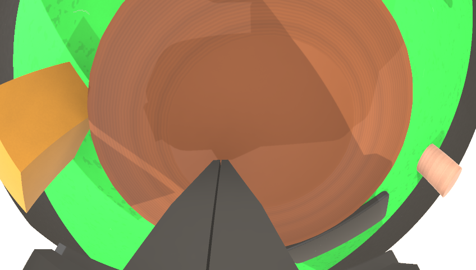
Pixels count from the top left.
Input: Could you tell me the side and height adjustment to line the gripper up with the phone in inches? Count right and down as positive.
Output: (4.9, 4.1)
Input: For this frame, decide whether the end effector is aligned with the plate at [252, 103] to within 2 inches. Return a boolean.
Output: true
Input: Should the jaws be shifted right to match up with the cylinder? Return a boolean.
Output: true
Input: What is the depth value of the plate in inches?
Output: 3.4
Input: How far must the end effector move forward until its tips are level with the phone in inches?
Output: 0.4
